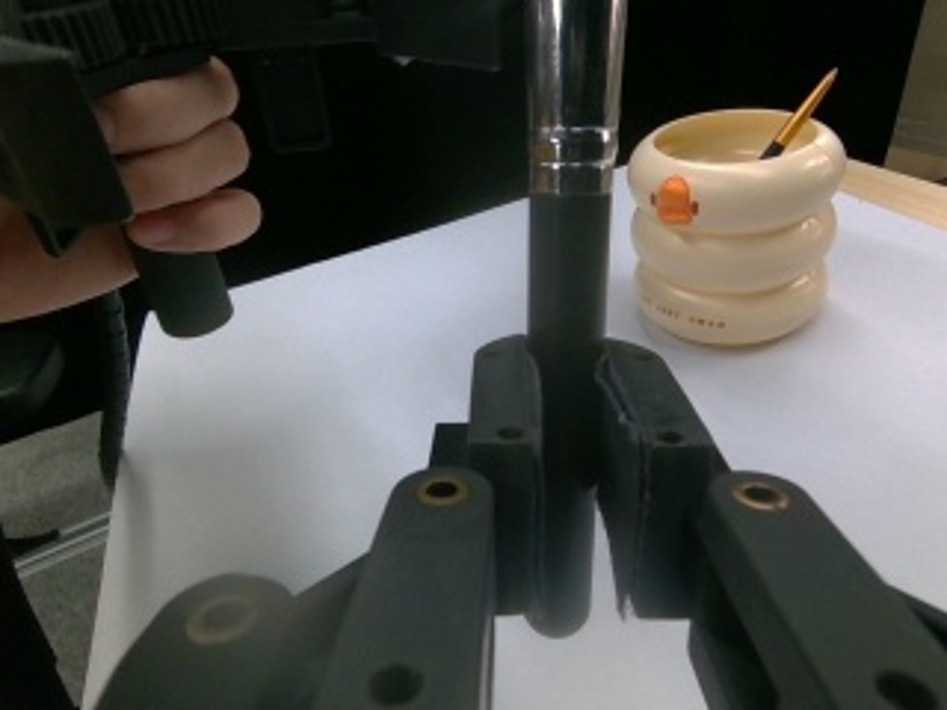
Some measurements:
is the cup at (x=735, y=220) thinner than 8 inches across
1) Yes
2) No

1)

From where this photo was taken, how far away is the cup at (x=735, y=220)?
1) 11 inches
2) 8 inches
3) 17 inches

1)

